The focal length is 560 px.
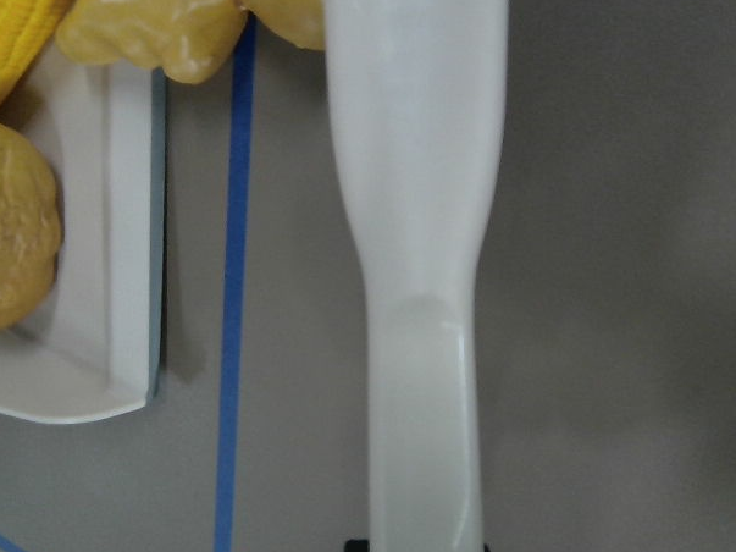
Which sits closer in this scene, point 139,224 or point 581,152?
point 581,152

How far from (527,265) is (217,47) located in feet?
0.406

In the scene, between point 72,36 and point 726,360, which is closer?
point 726,360

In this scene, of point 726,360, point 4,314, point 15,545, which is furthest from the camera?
point 15,545

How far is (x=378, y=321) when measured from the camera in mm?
114

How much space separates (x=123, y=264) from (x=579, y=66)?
0.196 meters

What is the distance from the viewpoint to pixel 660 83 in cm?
15.0

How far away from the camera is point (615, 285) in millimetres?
164

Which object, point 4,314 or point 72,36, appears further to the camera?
point 4,314

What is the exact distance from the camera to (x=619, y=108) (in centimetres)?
15.5

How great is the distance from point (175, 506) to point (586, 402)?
0.659 feet

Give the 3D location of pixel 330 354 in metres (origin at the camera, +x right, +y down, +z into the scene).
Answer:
(-0.014, 0.030, 0.215)

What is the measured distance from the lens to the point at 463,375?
0.365ft

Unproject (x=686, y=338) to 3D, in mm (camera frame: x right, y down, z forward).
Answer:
(89, 18, 158)

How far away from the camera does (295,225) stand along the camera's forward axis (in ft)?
0.693

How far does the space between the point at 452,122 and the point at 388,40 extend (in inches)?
0.78

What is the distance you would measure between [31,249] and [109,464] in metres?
0.121

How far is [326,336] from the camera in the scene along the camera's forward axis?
8.43 inches

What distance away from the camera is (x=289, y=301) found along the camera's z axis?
219 mm

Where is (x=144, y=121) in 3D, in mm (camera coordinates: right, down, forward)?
(-90, -62, 227)

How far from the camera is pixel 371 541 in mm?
115

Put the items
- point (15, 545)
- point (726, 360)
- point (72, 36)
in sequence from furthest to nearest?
point (15, 545)
point (72, 36)
point (726, 360)

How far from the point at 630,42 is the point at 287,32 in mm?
98
